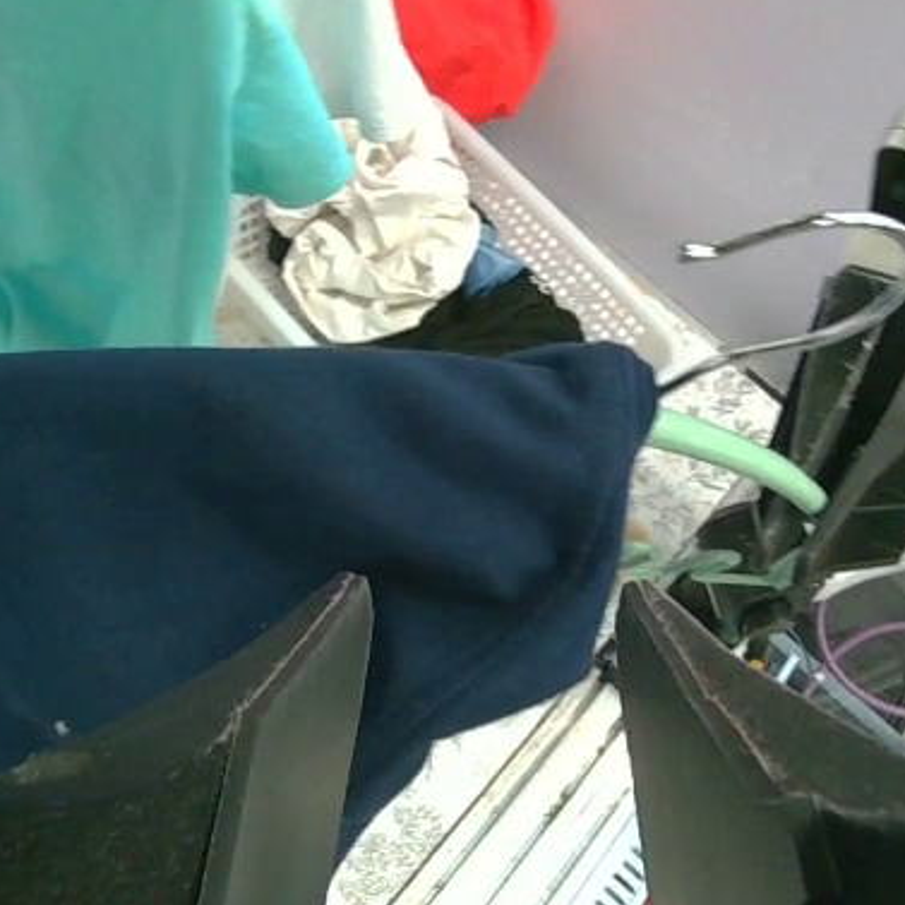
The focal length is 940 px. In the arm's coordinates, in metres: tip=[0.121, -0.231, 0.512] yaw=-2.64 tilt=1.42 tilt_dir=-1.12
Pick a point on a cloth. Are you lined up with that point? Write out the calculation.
Cloth: at (6, 97)
Where the gripper would land, going straight down: (400, 703)
Offset right in the picture: about -0.178 m
Offset up in the picture: about 0.326 m
Picture right, in the arm's axes = (cos(yaw), sin(yaw)) = (cos(-2.64), sin(-2.64)) = (-0.877, -0.481)
Picture up, in the arm's axes = (-sin(yaw), cos(yaw)) = (0.481, -0.877)
Move = offset right * picture right + offset up * picture up = -0.178 * (-0.877, -0.481) + 0.326 * (0.481, -0.877) = (0.313, -0.200) m
New position = tip + move = (0.121, -0.231) + (0.313, -0.200) = (0.434, -0.431) m
Length of the move = sqrt(0.313^2 + (-0.200)^2) = 0.371 m
Lined up (within 0.02 m)? 0.371 >= 0.02, so no
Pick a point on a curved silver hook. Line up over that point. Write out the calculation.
Curved silver hook: at (891, 226)
Where the gripper would land, going straight down: (400, 703)
Offset right in the picture: about 0.170 m
Offset up in the picture: about 0.191 m
Picture right, in the arm's axes = (cos(yaw), sin(yaw)) = (cos(-2.64), sin(-2.64)) = (-0.877, -0.481)
Picture up, in the arm's axes = (-sin(yaw), cos(yaw)) = (0.481, -0.877)
Move = offset right * picture right + offset up * picture up = 0.170 * (-0.877, -0.481) + 0.191 * (0.481, -0.877) = (-0.057, -0.249) m
New position = tip + move = (0.121, -0.231) + (-0.057, -0.249) = (0.064, -0.480) m
Length of the move = sqrt((-0.057)^2 + (-0.249)^2) = 0.255 m
Already lined up (within 0.02 m)? 0.255 >= 0.02, so no
